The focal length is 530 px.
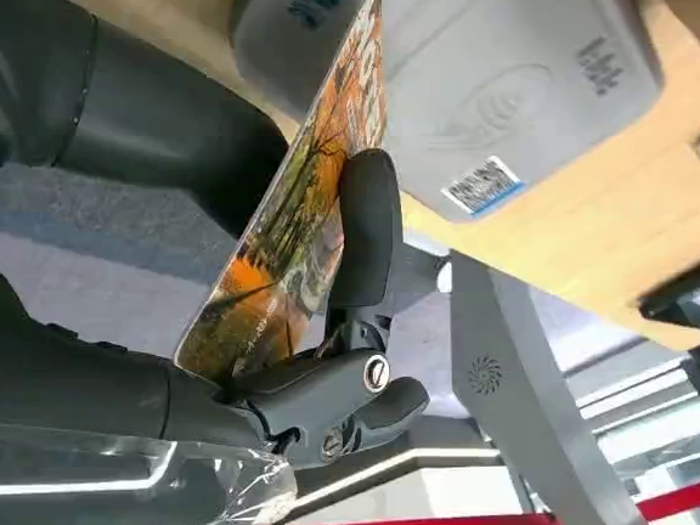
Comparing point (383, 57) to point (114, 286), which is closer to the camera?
point (383, 57)

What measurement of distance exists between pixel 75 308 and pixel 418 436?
2.071 m

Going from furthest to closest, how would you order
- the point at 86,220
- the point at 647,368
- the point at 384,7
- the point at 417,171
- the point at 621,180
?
1. the point at 647,368
2. the point at 86,220
3. the point at 621,180
4. the point at 417,171
5. the point at 384,7

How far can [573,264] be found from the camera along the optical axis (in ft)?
1.053

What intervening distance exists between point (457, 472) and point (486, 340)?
2.000 metres

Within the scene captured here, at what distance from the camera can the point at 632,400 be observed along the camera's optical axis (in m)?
3.261

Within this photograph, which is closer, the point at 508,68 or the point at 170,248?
the point at 508,68

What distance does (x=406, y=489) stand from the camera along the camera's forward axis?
111.78 inches

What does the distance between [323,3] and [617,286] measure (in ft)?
1.056

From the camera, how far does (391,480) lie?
2.893m

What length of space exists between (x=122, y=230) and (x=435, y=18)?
4.079ft

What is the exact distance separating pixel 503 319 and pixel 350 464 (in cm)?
213.0

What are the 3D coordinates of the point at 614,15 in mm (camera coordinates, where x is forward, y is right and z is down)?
(138, 69, -65)

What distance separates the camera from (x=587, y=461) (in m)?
1.133

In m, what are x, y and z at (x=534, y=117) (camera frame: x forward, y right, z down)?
(0.161, 0.056, -0.044)

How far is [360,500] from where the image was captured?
9.784 ft

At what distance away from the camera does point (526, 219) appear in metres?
0.265

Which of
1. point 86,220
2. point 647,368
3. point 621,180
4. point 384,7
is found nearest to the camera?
point 384,7

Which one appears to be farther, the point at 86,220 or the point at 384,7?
the point at 86,220

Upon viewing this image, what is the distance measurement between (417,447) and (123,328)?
1.869m

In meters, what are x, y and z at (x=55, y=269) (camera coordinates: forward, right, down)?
(1.282, -0.735, 0.017)

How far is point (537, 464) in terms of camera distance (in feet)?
3.671

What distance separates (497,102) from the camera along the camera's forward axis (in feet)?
0.504
